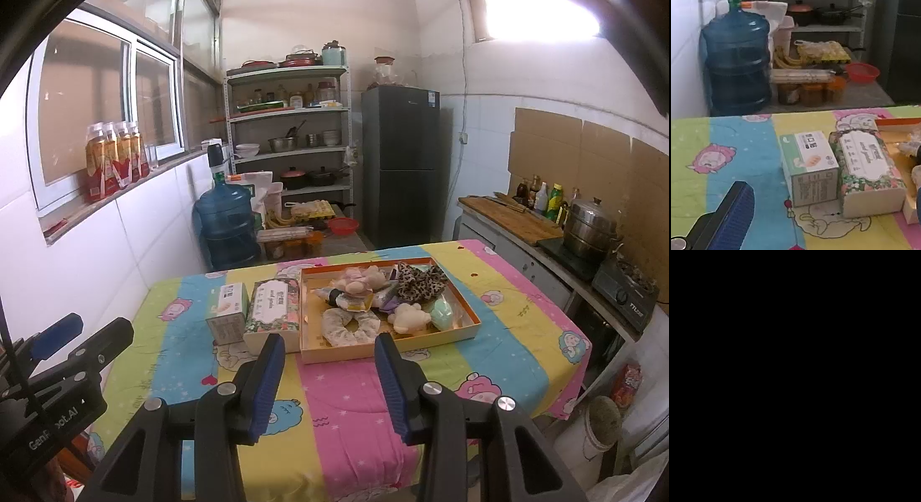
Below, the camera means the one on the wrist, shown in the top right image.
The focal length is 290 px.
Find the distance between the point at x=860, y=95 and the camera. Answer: 1309 mm.
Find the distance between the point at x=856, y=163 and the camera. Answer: 393 mm.
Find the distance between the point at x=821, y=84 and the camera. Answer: 1202 mm.
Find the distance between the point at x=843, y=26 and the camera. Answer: 2143 mm.
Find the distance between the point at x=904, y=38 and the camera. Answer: 2003 mm.
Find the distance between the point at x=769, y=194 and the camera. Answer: 428 mm.
